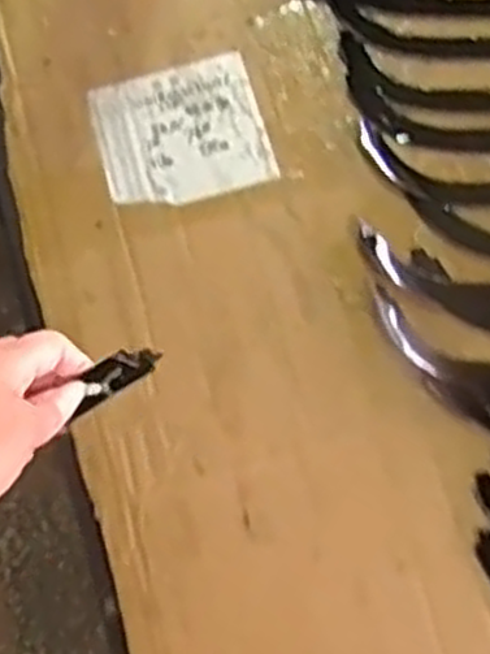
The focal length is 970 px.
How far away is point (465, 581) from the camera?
54.4cm

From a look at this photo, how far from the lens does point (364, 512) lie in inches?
22.04

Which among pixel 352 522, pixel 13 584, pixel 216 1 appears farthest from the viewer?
pixel 13 584

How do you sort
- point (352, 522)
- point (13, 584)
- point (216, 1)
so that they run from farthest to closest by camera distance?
point (13, 584)
point (216, 1)
point (352, 522)

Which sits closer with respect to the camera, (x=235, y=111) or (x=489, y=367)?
(x=489, y=367)

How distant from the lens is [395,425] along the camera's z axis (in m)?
0.574

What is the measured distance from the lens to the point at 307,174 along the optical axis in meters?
0.636

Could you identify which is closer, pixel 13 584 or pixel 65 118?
pixel 65 118

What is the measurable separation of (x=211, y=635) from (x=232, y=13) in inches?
16.34

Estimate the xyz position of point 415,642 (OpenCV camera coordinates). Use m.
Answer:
(0.092, 0.170, 0.539)

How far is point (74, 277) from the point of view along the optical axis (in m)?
0.621

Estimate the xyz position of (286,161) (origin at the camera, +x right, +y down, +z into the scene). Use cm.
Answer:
(2.8, -11.0, 64.2)

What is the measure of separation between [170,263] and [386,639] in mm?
257

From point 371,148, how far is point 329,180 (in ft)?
0.119

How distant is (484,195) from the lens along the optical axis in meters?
0.625

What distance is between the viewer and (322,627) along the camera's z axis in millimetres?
546

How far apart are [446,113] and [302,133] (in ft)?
0.324

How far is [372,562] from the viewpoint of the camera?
1.813 ft

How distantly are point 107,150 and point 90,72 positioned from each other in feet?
0.218

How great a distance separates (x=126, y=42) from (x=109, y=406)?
267mm

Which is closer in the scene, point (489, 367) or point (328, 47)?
point (489, 367)

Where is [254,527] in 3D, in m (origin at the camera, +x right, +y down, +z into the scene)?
(0.005, 0.113, 0.561)

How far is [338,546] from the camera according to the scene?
1.824ft
